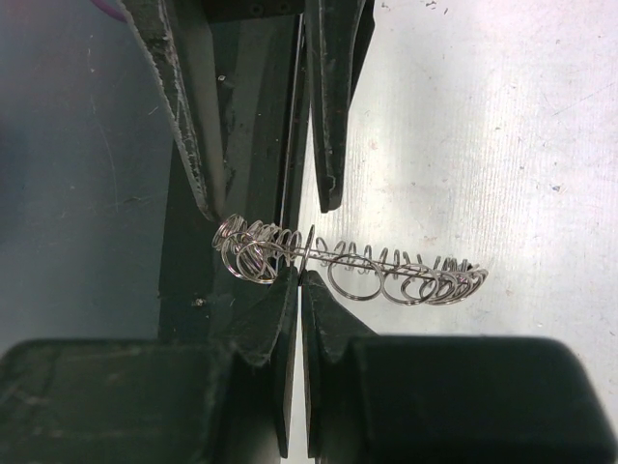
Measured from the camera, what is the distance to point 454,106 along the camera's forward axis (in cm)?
33.7

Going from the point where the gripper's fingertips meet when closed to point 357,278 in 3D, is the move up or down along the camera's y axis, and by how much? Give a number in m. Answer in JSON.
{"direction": "down", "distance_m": 0.026}

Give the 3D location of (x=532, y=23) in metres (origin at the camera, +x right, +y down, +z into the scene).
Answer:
(0.192, -0.176, 0.320)

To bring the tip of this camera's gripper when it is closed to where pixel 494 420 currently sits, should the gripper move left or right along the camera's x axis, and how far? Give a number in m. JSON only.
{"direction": "right", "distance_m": 0.018}

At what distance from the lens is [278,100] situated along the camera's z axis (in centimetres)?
39.1

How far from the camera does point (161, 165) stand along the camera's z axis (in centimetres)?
43.3

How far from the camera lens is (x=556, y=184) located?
1.015ft

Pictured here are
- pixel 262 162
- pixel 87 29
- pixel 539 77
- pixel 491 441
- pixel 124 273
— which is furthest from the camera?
pixel 87 29

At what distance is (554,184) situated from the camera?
1.016 feet

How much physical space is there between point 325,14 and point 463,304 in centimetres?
29.5

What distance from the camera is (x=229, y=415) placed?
0.147 ft

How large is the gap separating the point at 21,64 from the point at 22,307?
1.081 ft

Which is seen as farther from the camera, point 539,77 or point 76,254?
point 76,254

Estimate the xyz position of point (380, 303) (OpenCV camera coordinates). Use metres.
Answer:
(0.068, 0.066, 0.350)

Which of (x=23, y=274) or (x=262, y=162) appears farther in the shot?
(x=23, y=274)

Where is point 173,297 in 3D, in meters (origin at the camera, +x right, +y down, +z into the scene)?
(-0.148, 0.074, 0.420)

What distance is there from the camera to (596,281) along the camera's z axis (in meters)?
0.298

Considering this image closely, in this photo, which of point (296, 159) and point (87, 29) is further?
point (87, 29)

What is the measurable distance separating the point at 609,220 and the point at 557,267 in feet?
0.171

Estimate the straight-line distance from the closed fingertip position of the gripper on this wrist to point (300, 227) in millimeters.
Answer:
230

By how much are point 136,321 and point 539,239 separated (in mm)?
418

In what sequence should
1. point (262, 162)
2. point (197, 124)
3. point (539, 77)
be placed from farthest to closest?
point (262, 162)
point (539, 77)
point (197, 124)

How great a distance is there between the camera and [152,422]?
2.9 centimetres

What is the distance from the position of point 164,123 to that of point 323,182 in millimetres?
384

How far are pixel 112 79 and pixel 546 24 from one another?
465mm

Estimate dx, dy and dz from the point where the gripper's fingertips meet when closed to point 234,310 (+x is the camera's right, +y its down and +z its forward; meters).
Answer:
(-0.073, 0.064, 0.246)

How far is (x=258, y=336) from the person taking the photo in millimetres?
81
